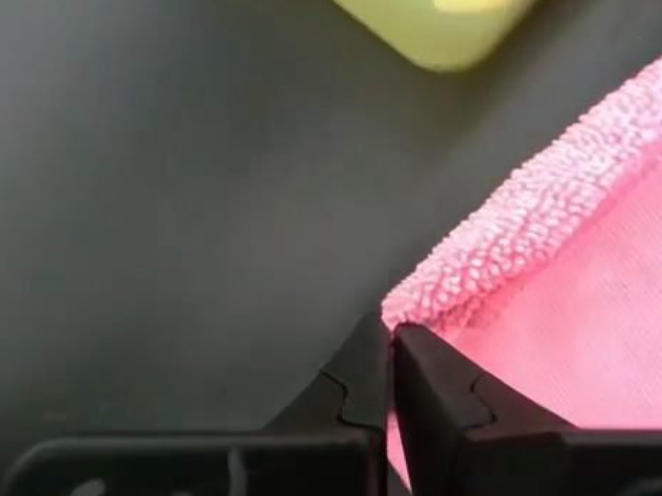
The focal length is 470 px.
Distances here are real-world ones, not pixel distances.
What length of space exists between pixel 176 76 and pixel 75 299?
3.44 inches

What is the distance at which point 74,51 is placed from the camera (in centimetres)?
18.0

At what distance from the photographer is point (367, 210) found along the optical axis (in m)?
0.153

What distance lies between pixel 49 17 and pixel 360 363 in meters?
0.190

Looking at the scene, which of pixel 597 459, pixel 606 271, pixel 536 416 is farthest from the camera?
pixel 606 271

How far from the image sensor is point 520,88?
0.150 meters

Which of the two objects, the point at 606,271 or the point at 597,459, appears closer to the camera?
the point at 597,459

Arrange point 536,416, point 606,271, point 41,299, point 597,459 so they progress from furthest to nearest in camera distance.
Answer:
point 41,299
point 606,271
point 536,416
point 597,459

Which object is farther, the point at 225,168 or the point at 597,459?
the point at 225,168

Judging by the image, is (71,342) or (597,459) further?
(71,342)

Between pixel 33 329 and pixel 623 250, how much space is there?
19.7cm

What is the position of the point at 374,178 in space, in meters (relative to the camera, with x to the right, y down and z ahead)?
(0.015, -0.023, 0.154)

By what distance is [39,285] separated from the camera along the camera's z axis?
16.9 centimetres

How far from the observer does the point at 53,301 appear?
0.168m

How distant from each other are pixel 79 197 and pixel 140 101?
1.63 inches

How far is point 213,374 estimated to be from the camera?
0.154 m

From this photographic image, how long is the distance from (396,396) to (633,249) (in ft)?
0.307

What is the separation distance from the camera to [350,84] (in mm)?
160

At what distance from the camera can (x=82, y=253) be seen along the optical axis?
168 millimetres

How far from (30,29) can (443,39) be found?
158 mm

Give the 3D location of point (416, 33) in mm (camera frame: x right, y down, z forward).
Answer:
(27, -67, 146)

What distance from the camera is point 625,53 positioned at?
146mm

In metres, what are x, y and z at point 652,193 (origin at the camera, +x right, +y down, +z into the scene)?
(0.096, -0.016, 0.135)
